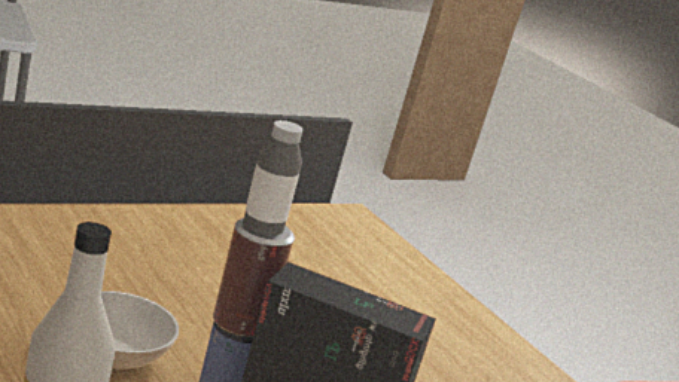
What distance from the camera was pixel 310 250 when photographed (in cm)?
175.2

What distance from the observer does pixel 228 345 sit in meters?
1.193

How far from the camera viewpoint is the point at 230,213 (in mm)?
1805

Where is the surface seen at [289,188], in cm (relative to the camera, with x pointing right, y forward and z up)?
(-5.2, 114.4, 0.3)

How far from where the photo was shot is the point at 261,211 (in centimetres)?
114.8

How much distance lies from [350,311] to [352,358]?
51 millimetres

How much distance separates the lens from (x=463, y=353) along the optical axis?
156.2 cm

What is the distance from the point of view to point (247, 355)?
1.199 metres

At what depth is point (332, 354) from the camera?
1113 mm

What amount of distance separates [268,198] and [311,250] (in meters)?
0.619

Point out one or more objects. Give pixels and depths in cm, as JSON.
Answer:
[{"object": "can", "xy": [249, 277], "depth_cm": 116.0}]

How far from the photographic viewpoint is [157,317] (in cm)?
135.6

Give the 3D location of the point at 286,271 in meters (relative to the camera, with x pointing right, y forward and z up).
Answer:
(-0.056, 1.144, -0.084)
